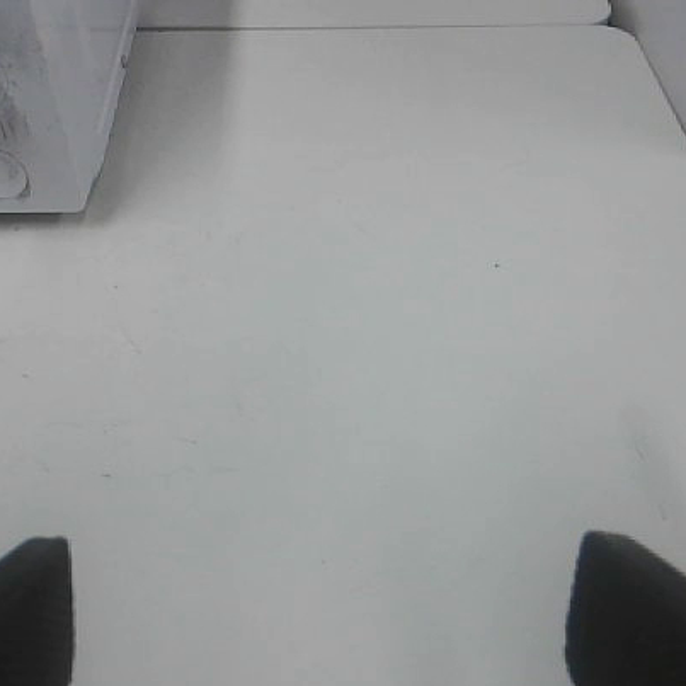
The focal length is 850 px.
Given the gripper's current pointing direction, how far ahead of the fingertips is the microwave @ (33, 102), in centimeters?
38.1 centimetres
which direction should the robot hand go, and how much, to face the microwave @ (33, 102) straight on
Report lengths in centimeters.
left: 14.6 centimetres, then up: 4.5 centimetres
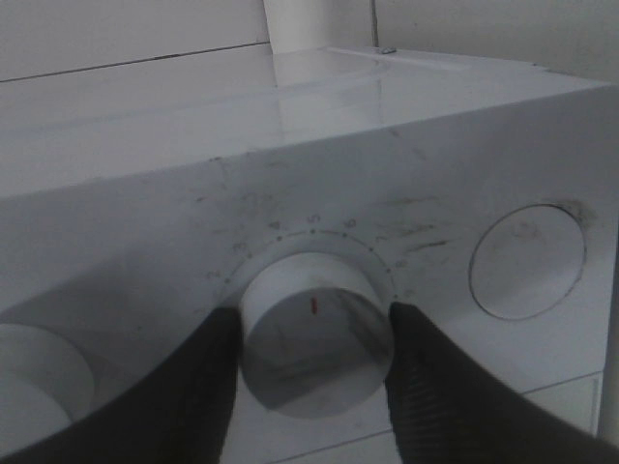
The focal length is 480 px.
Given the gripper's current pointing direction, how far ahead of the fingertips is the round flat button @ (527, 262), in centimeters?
1.9 centimetres
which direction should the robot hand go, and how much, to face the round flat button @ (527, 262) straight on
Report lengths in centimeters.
right: 6.1 centimetres, then up: 1.1 centimetres
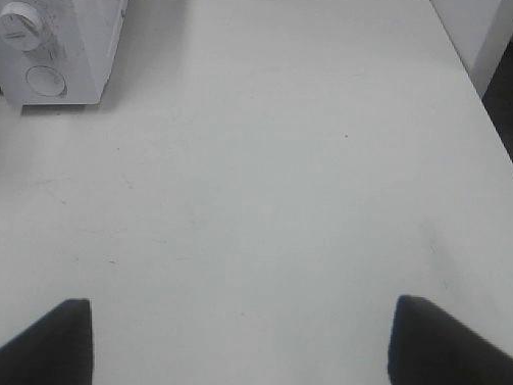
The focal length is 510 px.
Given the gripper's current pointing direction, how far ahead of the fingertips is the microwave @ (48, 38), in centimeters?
37.9 centimetres
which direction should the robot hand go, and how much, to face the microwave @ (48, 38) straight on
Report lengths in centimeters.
left: 16.4 centimetres, then up: 4.5 centimetres
